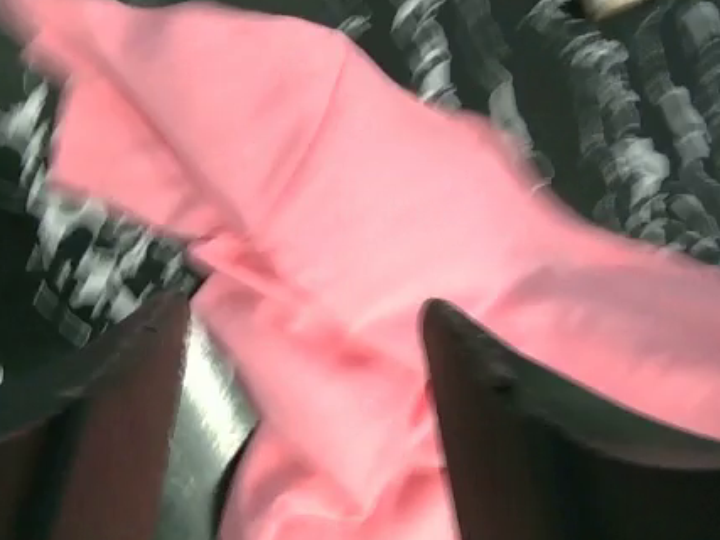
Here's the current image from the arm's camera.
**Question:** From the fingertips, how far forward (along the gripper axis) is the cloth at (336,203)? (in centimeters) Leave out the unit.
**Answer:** 14.3

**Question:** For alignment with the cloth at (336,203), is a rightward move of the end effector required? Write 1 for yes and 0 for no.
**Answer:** 1

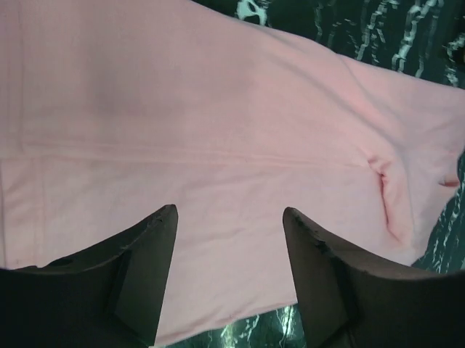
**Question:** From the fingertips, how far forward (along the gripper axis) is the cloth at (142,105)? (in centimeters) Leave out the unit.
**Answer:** 9.2

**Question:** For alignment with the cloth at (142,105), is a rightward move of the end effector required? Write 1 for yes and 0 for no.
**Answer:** 0

